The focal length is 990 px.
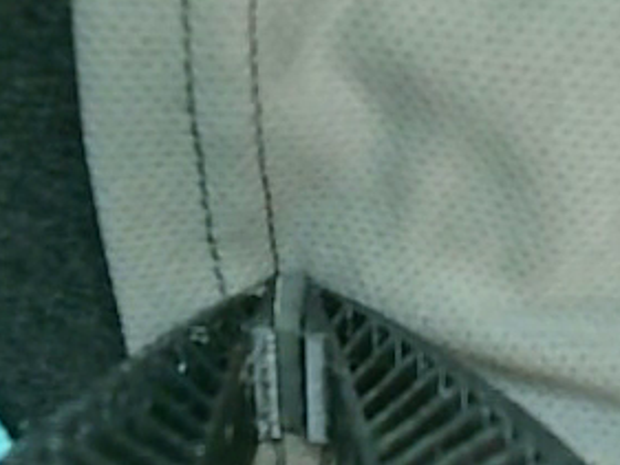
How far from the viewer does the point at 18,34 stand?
0.441 feet

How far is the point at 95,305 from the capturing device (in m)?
0.143

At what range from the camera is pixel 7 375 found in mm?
146

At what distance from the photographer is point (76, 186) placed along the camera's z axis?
0.455ft

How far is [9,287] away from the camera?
143mm

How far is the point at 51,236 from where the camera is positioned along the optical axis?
5.54 inches

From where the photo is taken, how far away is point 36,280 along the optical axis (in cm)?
14.2

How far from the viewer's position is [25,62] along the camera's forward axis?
13.5 centimetres
